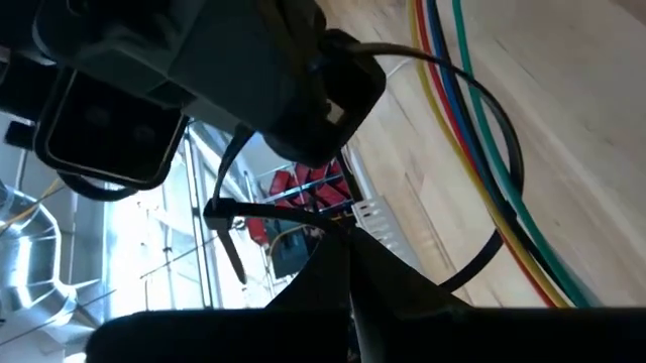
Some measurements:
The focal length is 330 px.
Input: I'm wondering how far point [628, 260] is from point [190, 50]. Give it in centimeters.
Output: 14.3 centimetres.
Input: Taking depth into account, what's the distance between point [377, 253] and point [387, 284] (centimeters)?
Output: 1.4 centimetres.
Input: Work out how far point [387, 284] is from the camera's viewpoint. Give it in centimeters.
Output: 6.8 centimetres.
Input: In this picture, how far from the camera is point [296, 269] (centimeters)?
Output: 285.1 centimetres.
